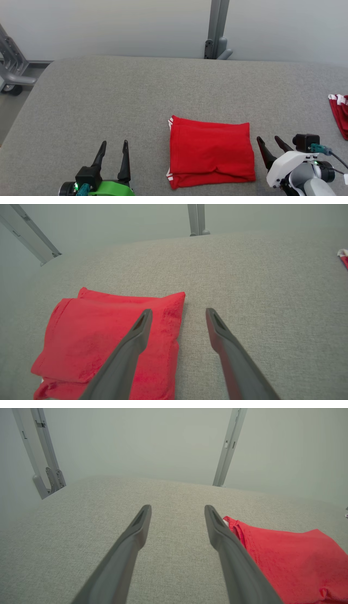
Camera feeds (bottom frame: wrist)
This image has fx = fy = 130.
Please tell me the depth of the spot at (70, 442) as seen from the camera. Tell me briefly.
Looks like 718 mm.
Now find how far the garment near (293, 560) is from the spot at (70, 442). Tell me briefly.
Approximately 1017 mm.
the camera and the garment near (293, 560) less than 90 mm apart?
No
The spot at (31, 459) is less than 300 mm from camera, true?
No
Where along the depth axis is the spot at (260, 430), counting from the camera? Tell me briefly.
I'd say 675 mm.
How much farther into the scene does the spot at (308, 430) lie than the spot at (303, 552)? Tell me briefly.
I'd say 466 mm.
